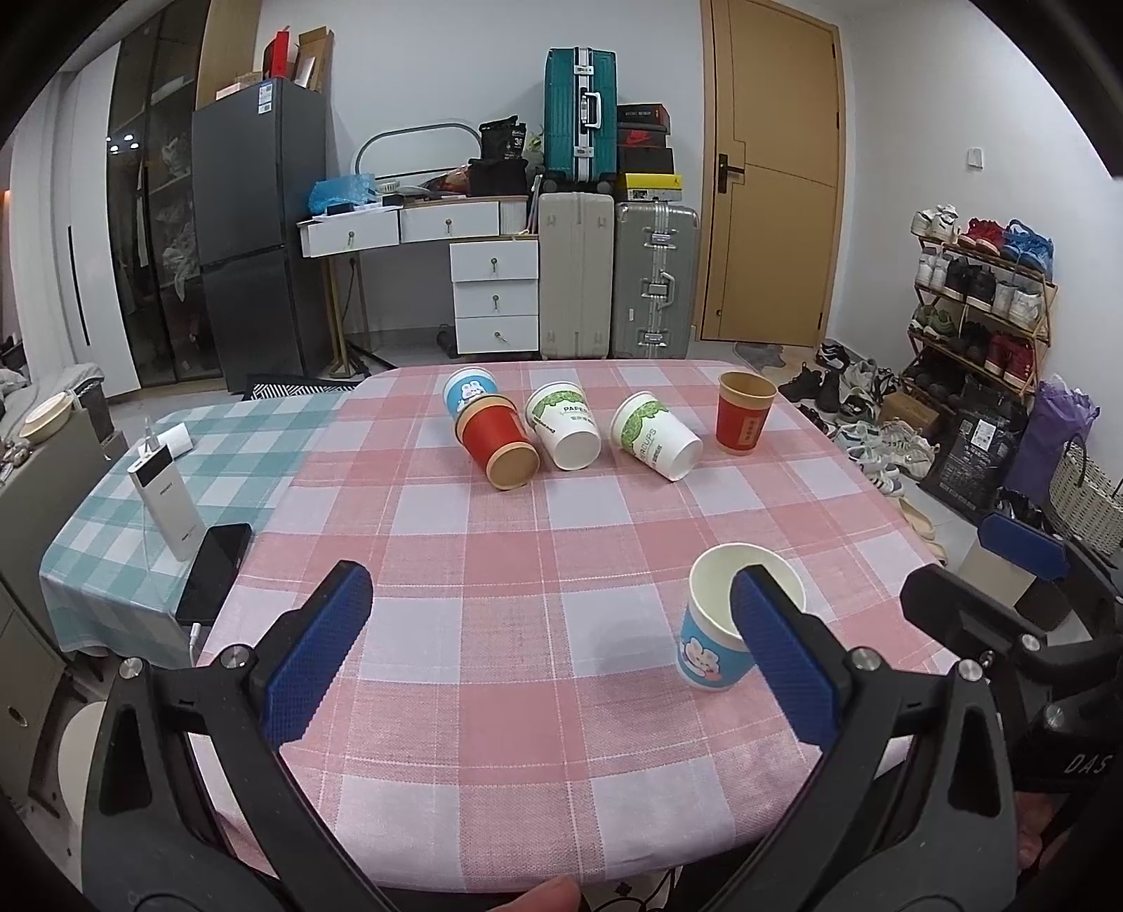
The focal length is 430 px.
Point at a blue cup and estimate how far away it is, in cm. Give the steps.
Pixel: (465, 384)
Edge pixels: (445, 401), (490, 374)
Apparent size = sqrt((490 - 445)^2 + (401 - 374)^2) = 52 px
Actual size ≈ 6.5 cm
Depth = focal length * actual size / apparent size = 430 * 6.5 / 52 = 53.8 cm
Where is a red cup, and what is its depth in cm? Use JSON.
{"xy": [746, 397], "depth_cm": 44.5}
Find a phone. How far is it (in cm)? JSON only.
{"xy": [224, 546], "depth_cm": 44.1}
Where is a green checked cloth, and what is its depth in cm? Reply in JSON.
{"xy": [231, 483], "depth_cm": 57.5}
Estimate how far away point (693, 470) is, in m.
0.47
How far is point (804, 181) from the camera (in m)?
1.96
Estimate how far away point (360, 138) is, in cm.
158.8
